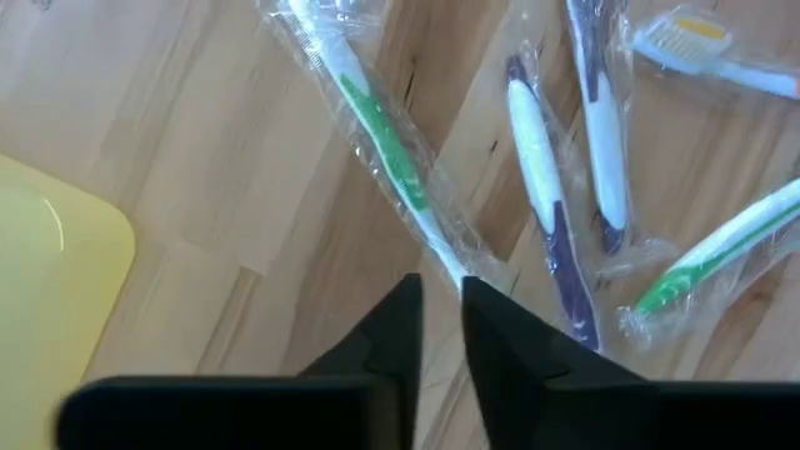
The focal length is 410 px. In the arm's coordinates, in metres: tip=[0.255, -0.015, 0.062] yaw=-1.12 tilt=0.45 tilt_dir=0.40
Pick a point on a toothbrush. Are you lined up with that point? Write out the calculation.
Toothbrush: at (531, 139)
Spot straight below the gripper: (426, 289)
Gap right in the picture: about 0.040 m
Gap up in the picture: about 0.057 m
Picture right, in the arm's axes = (cos(yaw), sin(yaw)) = (cos(-1.12), sin(-1.12)) = (0.436, -0.900)
Picture up, in the arm's axes = (-sin(yaw), cos(yaw)) = (0.900, 0.436)
Move = gap right * picture right + gap up * picture up = 0.040 * (0.436, -0.900) + 0.057 * (0.900, 0.436) = (0.069, -0.011) m
Target = tip + move = (0.255, -0.015) + (0.069, -0.011) = (0.324, -0.026) m
Distance to move = sqrt(0.069^2 + (-0.011)^2) = 0.070 m
Lined up (within 0.02 m)? 0.070 >= 0.02, so no
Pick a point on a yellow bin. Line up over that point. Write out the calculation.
Yellow bin: at (65, 231)
Spot straight below the gripper: (426, 289)
Gap right in the picture: about -0.142 m
Gap up in the picture: about 0.024 m
Picture right, in the arm's axes = (cos(yaw), sin(yaw)) = (cos(-1.12), sin(-1.12)) = (0.436, -0.900)
Picture up, in the arm's axes = (-sin(yaw), cos(yaw)) = (0.900, 0.436)
Move = gap right * picture right + gap up * picture up = -0.142 * (0.436, -0.900) + 0.024 * (0.900, 0.436) = (-0.040, 0.138) m
Target = tip + move = (0.255, -0.015) + (-0.040, 0.138) = (0.215, 0.123) m
Distance to move = sqrt((-0.040)^2 + 0.138^2) = 0.144 m
Lined up to begin with (within 0.02 m)? 0.144 >= 0.02, so no
